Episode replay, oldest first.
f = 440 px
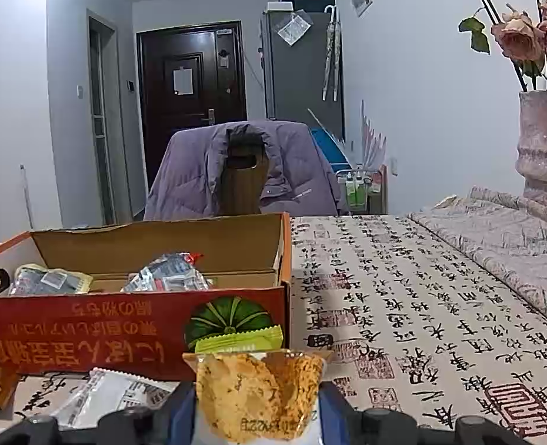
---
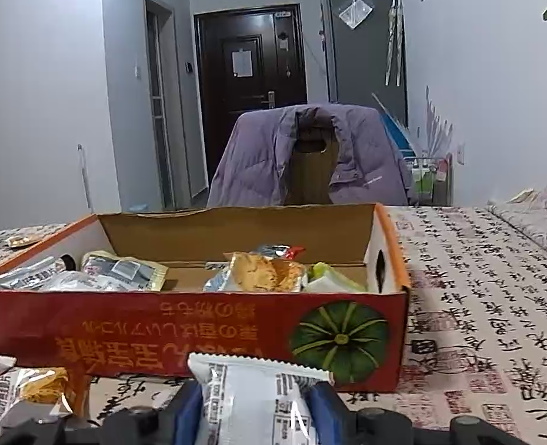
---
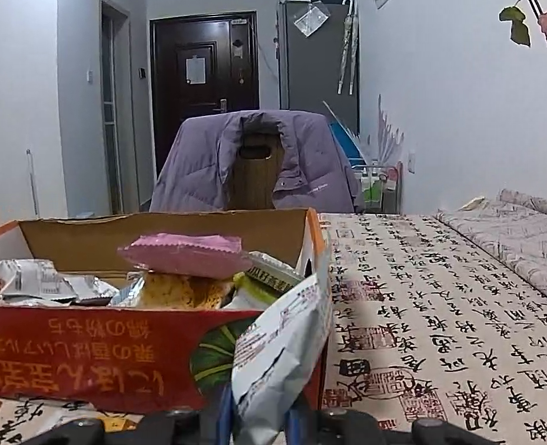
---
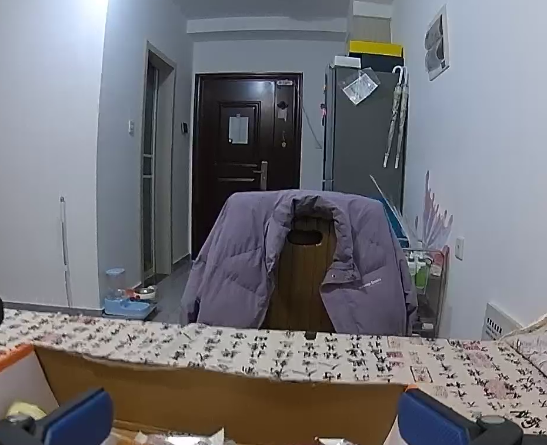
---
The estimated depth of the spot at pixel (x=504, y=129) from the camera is 135.3 centimeters.
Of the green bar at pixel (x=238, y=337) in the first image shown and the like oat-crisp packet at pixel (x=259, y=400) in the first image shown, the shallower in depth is the like oat-crisp packet.
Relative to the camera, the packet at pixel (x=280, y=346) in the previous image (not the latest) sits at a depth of 11.2 centimeters.
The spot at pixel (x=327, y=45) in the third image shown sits 297.5 centimeters from the camera.
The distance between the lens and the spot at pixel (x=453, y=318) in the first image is 37.1 centimeters.
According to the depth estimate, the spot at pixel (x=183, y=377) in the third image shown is 21.5 centimeters from the camera.
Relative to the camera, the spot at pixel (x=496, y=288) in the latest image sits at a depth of 136.6 centimeters.
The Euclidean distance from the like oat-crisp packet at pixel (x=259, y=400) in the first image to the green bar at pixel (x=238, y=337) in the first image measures 14.1 centimeters.
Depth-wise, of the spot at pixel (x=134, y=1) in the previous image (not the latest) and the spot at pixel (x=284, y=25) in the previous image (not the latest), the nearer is the spot at pixel (x=284, y=25) in the previous image (not the latest).
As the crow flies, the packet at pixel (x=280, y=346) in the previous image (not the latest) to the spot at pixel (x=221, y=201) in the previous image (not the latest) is 115.9 centimeters.
